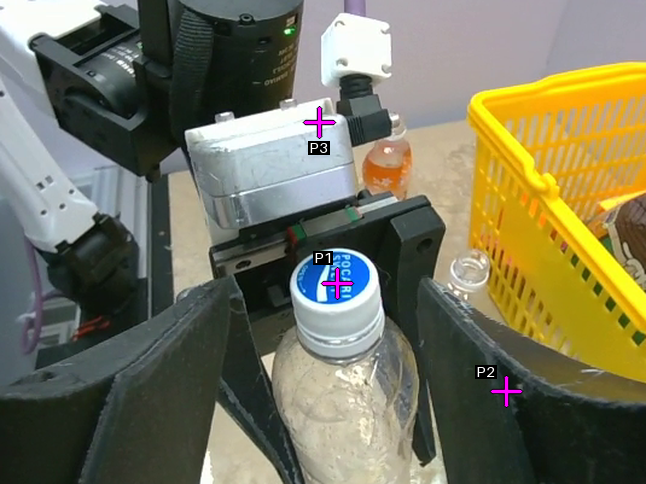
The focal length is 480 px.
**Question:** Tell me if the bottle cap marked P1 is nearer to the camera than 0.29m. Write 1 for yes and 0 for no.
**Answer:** 1

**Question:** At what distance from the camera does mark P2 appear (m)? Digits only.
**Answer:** 0.076

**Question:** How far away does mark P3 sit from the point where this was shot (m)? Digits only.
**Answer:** 0.128

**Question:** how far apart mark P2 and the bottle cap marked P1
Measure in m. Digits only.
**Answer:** 0.081

